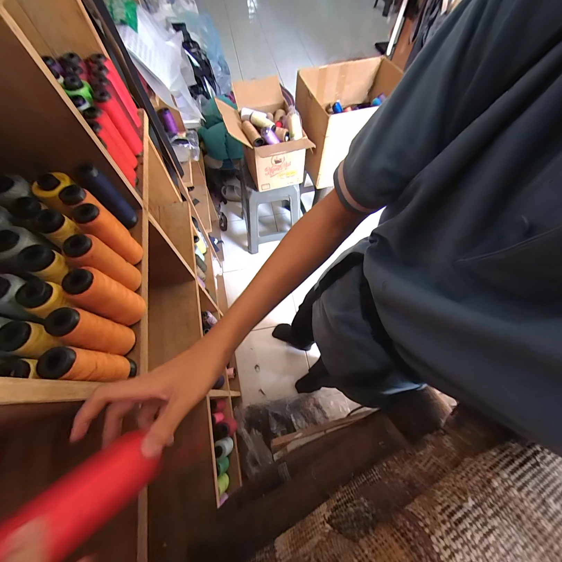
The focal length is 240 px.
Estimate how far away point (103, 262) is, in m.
0.313
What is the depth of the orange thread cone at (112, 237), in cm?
35.8
